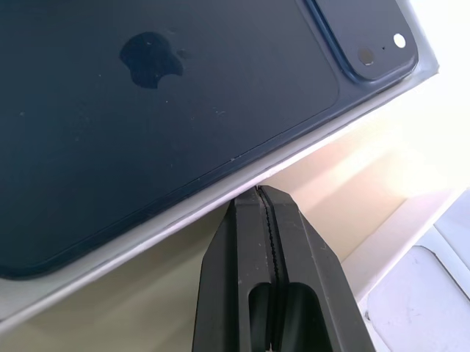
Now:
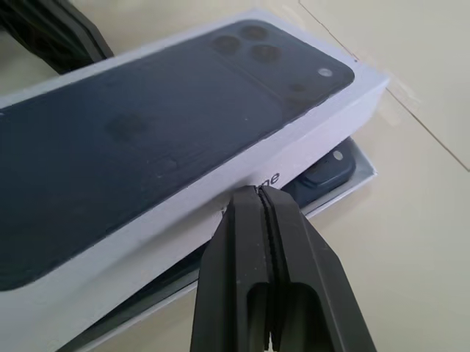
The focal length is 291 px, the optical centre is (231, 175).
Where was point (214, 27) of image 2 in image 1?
out of view
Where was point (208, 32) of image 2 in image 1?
out of view
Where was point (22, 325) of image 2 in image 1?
out of view
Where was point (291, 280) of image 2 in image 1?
on the gripper
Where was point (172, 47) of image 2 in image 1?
out of view
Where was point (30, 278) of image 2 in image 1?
on the gripper
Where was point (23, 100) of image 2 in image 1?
out of view
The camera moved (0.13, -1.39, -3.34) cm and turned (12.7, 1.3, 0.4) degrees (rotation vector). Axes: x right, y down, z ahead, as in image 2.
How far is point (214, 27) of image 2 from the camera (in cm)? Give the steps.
Match in image 1: out of view, so can't triangulate
Depth ≈ 14.9 cm
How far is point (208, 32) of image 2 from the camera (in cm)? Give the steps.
Match in image 1: out of view, so can't triangulate
Depth ≈ 14.5 cm
